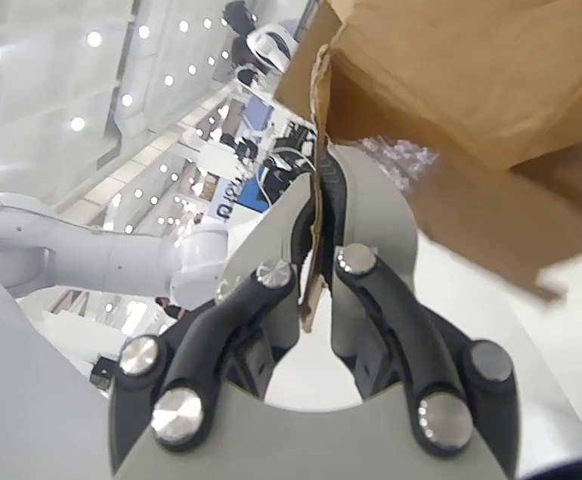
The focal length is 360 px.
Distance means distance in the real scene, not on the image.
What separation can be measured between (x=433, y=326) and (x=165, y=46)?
7.534m

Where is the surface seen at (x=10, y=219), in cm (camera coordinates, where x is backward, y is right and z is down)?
(-47.5, -36.5, -2.4)

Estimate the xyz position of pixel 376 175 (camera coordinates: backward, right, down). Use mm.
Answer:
(-106, 26, -19)

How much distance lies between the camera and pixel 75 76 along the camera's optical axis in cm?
527.3

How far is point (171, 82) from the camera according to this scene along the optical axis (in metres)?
6.756

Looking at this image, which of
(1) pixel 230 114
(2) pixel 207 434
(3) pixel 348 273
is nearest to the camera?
(2) pixel 207 434

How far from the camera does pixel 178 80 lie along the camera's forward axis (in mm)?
6803

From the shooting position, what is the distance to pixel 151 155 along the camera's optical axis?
673.3cm

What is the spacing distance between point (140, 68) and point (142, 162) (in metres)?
1.728

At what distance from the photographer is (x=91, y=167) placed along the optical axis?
6569 millimetres

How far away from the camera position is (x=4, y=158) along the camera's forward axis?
199.42 inches

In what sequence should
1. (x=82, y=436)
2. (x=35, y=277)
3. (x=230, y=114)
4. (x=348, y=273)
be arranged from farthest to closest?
(x=230, y=114), (x=35, y=277), (x=82, y=436), (x=348, y=273)

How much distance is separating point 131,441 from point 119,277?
0.520m

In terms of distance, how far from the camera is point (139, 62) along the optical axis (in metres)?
6.165

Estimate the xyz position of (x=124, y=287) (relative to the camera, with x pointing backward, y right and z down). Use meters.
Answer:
(-0.552, -0.238, 0.069)

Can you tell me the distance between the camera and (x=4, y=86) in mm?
4453

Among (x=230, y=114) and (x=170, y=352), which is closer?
(x=170, y=352)

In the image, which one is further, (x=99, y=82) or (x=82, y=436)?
(x=99, y=82)

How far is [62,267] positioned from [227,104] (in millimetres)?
6822

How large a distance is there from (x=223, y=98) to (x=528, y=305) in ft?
23.723

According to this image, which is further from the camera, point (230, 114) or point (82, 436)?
point (230, 114)

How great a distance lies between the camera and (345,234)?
0.099 m

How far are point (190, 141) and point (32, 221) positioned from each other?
6.671 m
